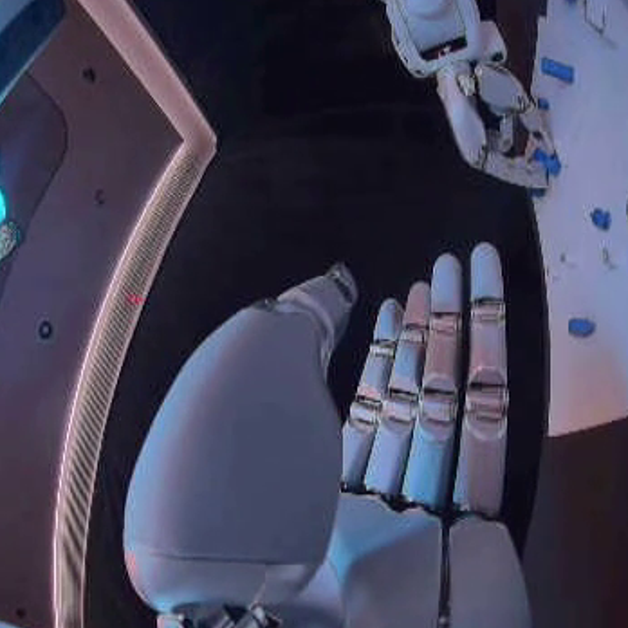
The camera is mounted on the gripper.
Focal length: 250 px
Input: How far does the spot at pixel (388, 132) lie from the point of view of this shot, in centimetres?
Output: Around 95.7 cm.
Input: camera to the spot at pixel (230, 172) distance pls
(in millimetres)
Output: Around 1440 mm.
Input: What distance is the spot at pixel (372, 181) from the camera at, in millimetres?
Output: Around 902 mm.
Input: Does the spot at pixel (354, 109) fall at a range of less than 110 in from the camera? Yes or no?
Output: Yes.
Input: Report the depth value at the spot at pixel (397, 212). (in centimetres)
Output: Around 80.4 cm.
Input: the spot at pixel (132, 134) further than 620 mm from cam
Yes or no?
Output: Yes.
